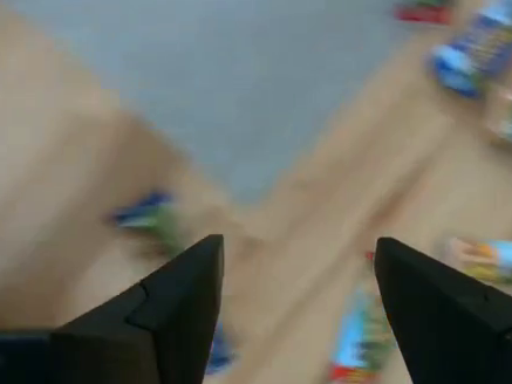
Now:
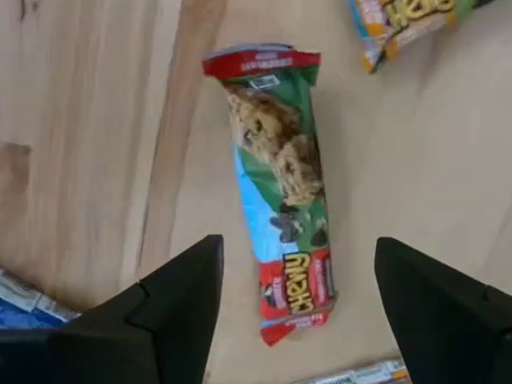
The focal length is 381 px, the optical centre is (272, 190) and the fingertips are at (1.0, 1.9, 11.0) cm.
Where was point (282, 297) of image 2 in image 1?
out of view
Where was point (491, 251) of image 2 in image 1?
out of view
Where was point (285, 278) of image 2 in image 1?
[346, 379]
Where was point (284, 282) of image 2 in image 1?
[344, 382]
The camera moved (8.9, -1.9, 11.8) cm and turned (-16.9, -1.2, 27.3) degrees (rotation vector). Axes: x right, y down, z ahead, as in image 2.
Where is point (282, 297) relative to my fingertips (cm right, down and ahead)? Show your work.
Same point in image 1: out of view, so can't triangulate
Depth ≈ 16.0 cm
Right of the camera = (x − centre x) × depth / focal length = (282 − 272) × 16.0 / 381 = 0.4 cm
Down from the camera = (y − centre y) × depth / focal length = (297 − 190) × 16.0 / 381 = 4.5 cm
Offset = (right, down, depth) − fingertips = (0.4, 4.5, 16.0) − (1.0, 1.9, 11.0) = (-0.6, 2.6, 5.0) cm
Would closing now pinch that exact spot? no
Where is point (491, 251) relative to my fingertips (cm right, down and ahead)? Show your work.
Same point in image 1: out of view, so can't triangulate
Depth ≈ 19.9 cm
Right of the camera ≈ 11.6 cm
Down from the camera ≈ 3.2 cm
Offset = (right, down, depth) − fingertips = (11.6, 3.2, 19.9) − (1.0, 1.9, 11.0) = (10.6, 1.3, 8.9) cm
Would closing now pinch that exact spot? no
